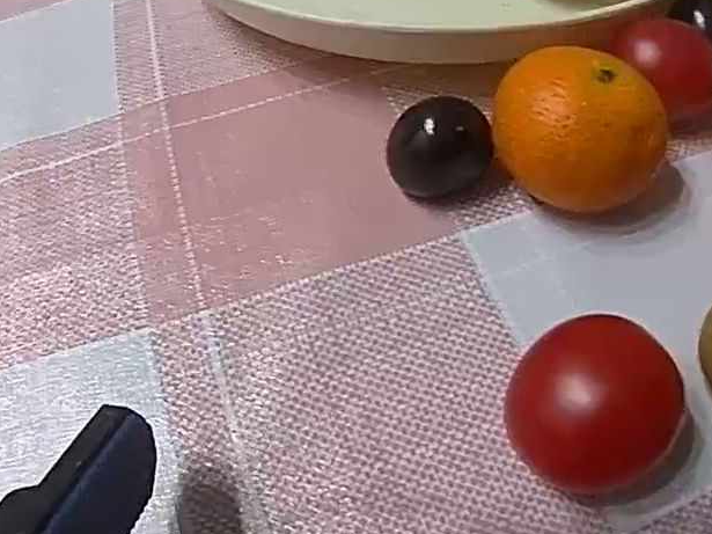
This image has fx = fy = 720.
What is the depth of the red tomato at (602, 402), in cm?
12.4
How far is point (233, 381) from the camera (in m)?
0.140
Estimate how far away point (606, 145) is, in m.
0.151
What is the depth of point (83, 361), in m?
0.141
